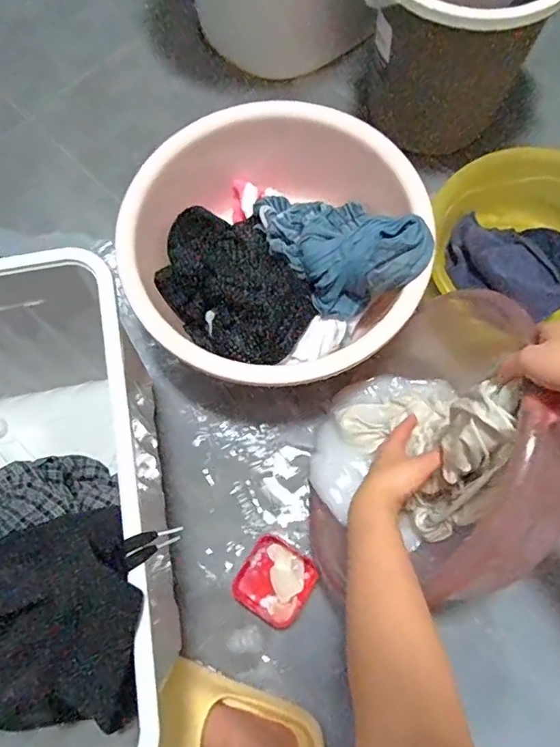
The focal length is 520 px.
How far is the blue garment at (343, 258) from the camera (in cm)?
66.6
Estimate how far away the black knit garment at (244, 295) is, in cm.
69.0
